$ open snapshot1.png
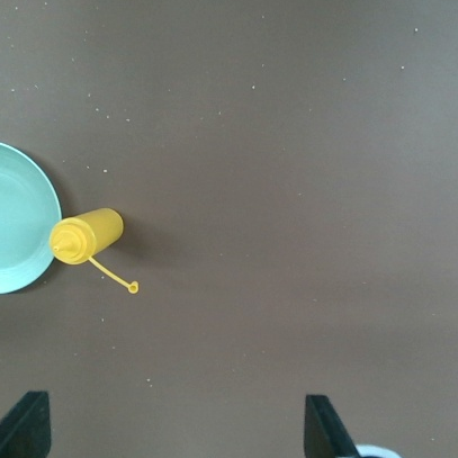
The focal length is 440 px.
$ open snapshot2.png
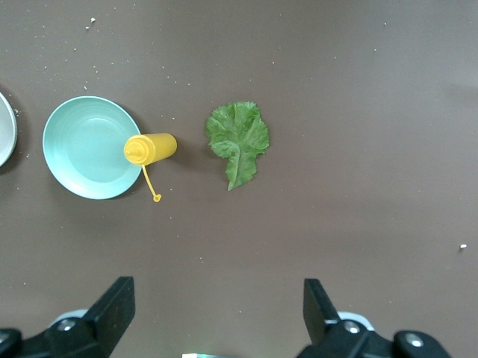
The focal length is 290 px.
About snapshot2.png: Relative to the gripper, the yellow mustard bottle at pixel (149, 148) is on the left.
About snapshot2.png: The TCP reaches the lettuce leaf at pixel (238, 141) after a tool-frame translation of 0.01 m right, 0.09 m up and 0.40 m forward.
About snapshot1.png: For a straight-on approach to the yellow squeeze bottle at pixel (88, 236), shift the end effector 0.11 m left and 0.04 m up.
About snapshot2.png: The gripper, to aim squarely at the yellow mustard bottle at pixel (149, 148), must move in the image up.
